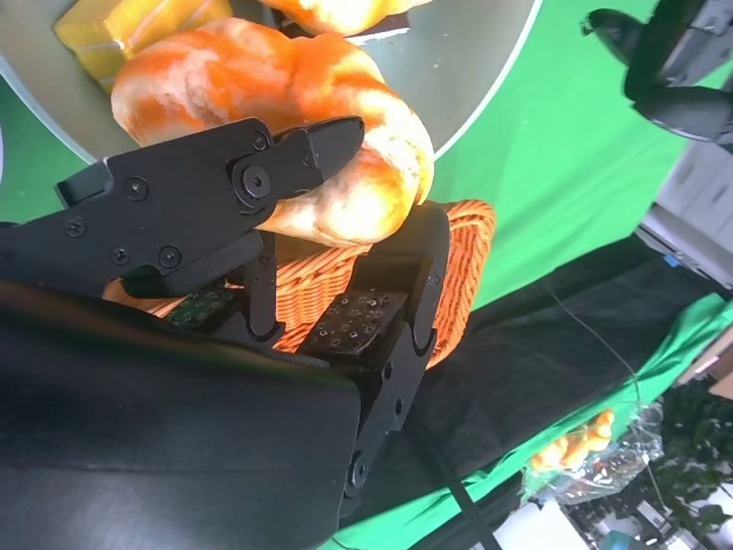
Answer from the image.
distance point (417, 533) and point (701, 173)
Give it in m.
~1.872 m
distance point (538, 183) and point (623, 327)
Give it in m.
~0.706 m
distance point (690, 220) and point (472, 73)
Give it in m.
~2.177 m
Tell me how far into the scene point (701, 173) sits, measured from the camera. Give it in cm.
~185.2 cm
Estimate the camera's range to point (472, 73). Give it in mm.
~212 mm
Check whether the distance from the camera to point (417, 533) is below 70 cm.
no
